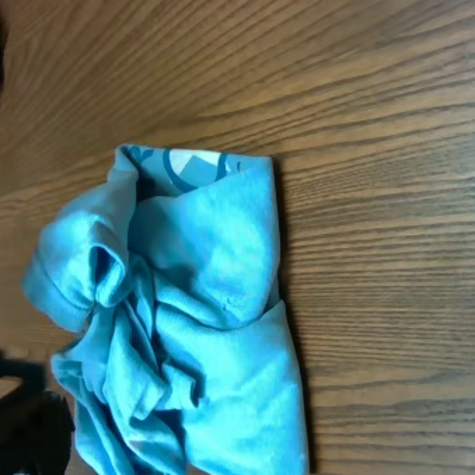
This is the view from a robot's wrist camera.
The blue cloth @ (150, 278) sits 11 inches from the camera.
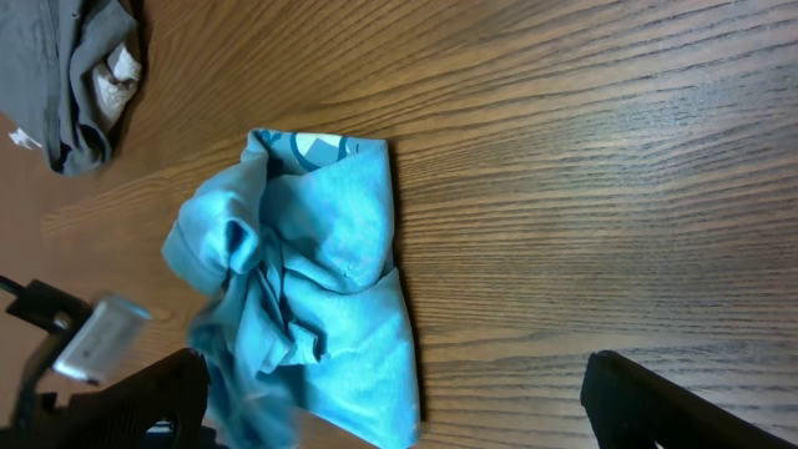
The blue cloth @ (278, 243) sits 11 inches from the camera.
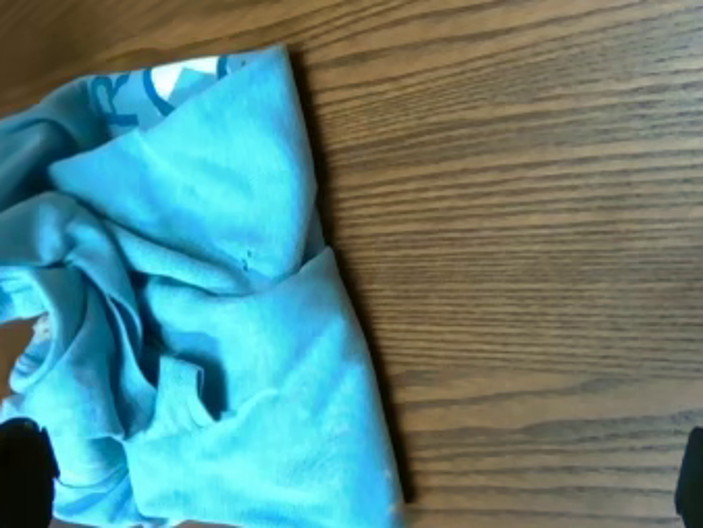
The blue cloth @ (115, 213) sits 12 inches from the camera.
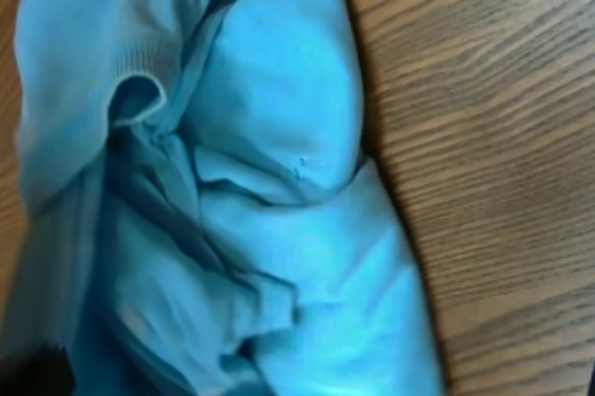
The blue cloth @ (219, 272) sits 10 inches from the camera.
